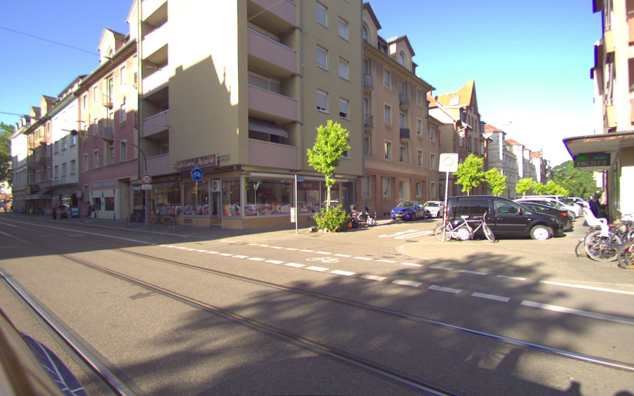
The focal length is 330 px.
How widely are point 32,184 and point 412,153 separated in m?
60.4

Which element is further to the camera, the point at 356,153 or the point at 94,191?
the point at 94,191

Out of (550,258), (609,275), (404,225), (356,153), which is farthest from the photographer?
(356,153)

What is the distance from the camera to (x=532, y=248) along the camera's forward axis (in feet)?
32.2

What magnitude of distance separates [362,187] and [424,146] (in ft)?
43.1

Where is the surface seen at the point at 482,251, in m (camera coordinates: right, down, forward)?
(4.92, 1.55, 9.50)

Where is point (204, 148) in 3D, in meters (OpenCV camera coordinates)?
(-5.98, -2.61, 18.29)

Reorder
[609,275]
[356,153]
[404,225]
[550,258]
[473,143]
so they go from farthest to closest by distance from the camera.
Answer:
[473,143]
[356,153]
[404,225]
[550,258]
[609,275]

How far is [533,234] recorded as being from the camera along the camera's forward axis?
12446mm

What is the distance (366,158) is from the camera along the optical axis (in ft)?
87.7

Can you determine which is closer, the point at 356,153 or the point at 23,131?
the point at 356,153

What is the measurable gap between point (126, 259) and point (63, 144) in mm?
43179

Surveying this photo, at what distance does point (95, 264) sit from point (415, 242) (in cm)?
1104

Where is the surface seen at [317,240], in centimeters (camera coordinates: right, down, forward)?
(20, 171, 1324)

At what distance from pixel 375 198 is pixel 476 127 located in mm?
33286

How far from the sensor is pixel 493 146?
60.2 m

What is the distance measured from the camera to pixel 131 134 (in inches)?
1061

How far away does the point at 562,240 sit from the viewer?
11.2 meters

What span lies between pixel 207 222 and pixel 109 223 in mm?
12490

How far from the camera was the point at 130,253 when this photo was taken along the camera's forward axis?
10.1m

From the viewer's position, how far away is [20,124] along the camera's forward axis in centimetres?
6209

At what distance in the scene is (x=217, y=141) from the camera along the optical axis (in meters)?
17.4

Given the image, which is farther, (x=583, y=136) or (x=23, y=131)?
(x=23, y=131)
